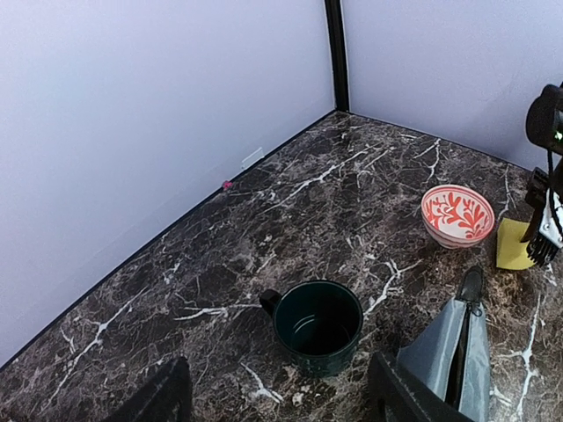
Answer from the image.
Sliding the dark green cup straight sideways in the image until it meets the yellow sponge, which direction would it travel: left or right?
(A) right (B) left

(A)

Scrolling through this picture from its upper end, which of the dark green cup or the yellow sponge do you come across first?
(A) the dark green cup (B) the yellow sponge

(B)

If the next step is backing off from the dark green cup, which way, left or right in the camera image, should the gripper head?
(A) left (B) right

(A)

Shifting the gripper to the camera's left: is that moving closer to the yellow sponge?
(A) no (B) yes

(A)

In a coordinate system for this image where y increases upward, would the yellow sponge get a lower y value than the dark green cup?
(A) yes (B) no

(B)

